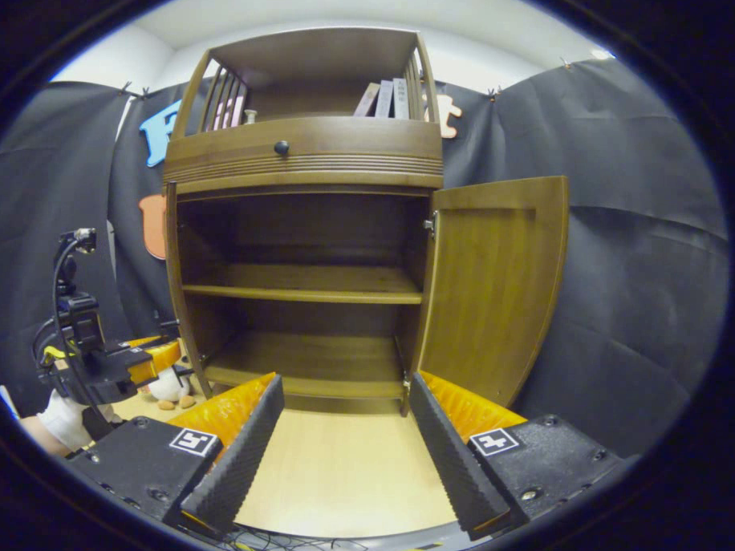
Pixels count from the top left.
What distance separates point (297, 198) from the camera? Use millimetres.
715

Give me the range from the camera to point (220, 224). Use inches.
24.6

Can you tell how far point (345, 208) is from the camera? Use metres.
0.740

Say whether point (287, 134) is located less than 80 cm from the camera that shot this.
Yes.

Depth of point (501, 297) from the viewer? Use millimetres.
264

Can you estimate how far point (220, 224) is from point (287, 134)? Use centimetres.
39.0

